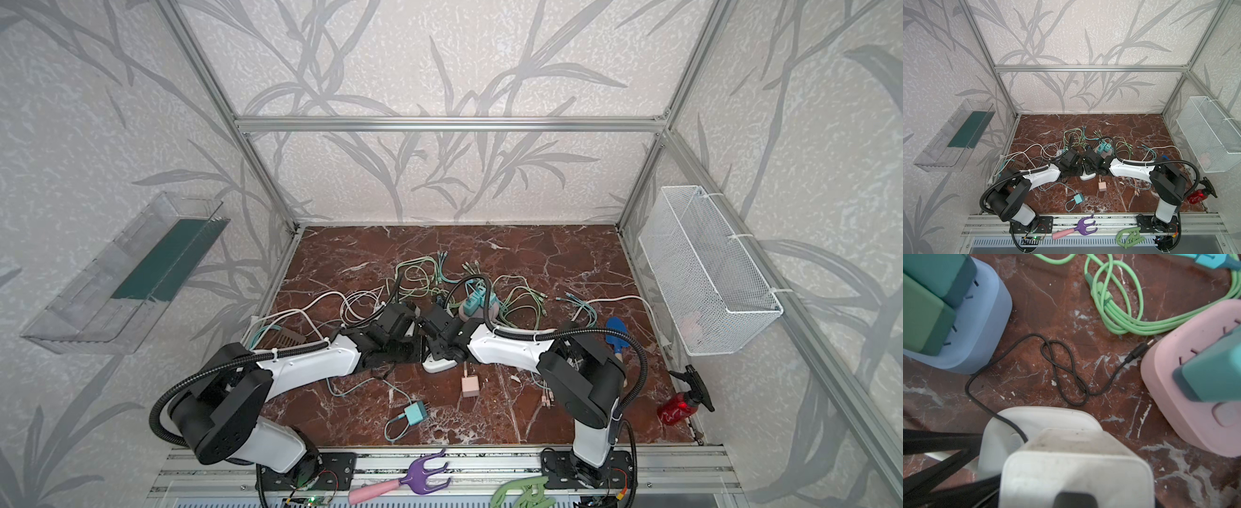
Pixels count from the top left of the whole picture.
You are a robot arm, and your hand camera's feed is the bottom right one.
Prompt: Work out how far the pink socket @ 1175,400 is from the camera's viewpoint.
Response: 4.2 in

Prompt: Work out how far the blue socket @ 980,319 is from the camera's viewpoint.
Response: 4.8 in

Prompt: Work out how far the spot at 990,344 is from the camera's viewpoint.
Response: 5.4 in

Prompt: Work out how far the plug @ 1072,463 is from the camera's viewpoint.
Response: 2.0 in

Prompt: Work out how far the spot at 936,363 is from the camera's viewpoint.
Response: 4.7 in

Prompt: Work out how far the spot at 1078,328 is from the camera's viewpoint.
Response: 5.9 in

